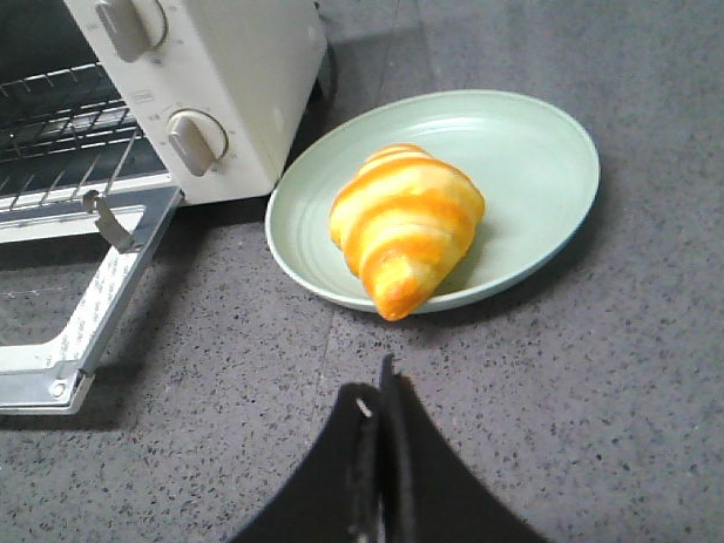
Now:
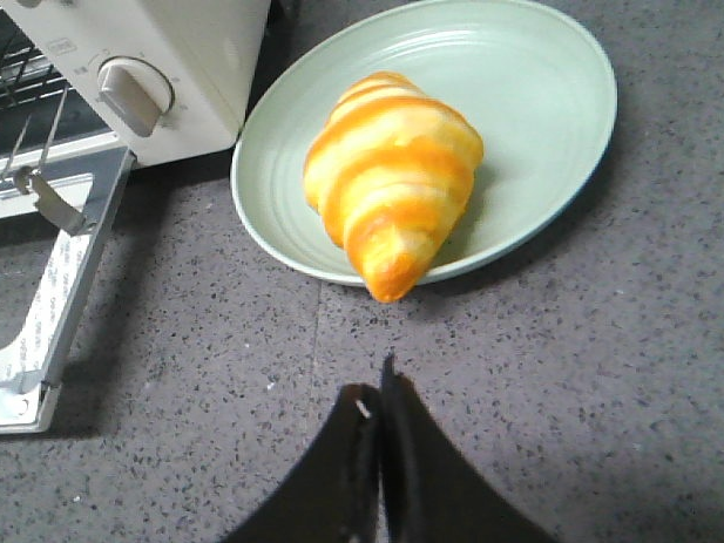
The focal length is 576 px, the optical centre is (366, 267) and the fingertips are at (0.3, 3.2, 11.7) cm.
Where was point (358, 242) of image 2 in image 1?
[372, 267]
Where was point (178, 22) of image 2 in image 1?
[241, 88]
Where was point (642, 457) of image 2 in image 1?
[603, 466]
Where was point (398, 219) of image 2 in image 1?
[408, 251]
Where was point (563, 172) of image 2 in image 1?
[552, 232]
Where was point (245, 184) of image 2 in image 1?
[277, 223]
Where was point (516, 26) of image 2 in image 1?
[520, 117]
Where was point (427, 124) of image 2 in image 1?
[439, 179]
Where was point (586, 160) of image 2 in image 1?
[571, 223]
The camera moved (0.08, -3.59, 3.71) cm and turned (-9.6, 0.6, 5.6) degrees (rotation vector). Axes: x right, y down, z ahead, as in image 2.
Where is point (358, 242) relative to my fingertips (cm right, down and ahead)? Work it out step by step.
In image 1: (372, 267)
Lens distortion: small
Without the rotation = (372, 267) rotated by (9.6, -0.6, -5.6) degrees = (361, 169)
Parallax in y = 169 - 242 = -73 px
Pixels from centre = 169 - 267 = -98 px
Depth = (focal length * move down - pixels from centre * move ahead) / parallax = (576 * (-3.59) - (-98) * 3.71) / (-73) = (-2067.84 - (-363.58)) / (-73) = -1704.26 / (-73) = 23.3 cm
Right of the camera = (x - centre x) * depth / focal length = (358 - 366) * 23.3 / 576 = -0.3 cm
Down from the camera = (y - centre y) * depth / focal length = (242 - 267) * 23.3 / 576 = -1.0 cm
From the fingertips = (right, down, depth) - fingertips = (-0.3, -1.0, 23.3) - (0.3, 3.2, 11.7) = (-0.6, -4.2, 11.6) cm
If I closed now, would that point be between the fingertips? no
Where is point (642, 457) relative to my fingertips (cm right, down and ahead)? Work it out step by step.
In image 1: (603, 466)
Lens distortion: small
Without the rotation = (603, 466) rotated by (9.6, -0.6, -5.6) degrees = (600, 340)
Parallax in y = 340 - 457 = -117 px
Pixels from centre = 340 - 267 = 73 px
Depth = (focal length * move down - pixels from centre * move ahead) / parallax = (576 * (-3.59) - 73 * 3.71) / (-117) = (-2067.84 - 270.83) / (-117) = -2338.67 / (-117) = 20.0 cm
Right of the camera = (x - centre x) * depth / focal length = (642 - 366) * 20.0 / 576 = 9.6 cm
Down from the camera = (y - centre y) * depth / focal length = (457 - 267) * 20.0 / 576 = 6.6 cm
From the fingertips = (right, down, depth) - fingertips = (9.6, 6.6, 20.0) - (0.3, 3.2, 11.7) = (9.3, 3.4, 8.3) cm
If I closed now, would that point be between the fingertips? no
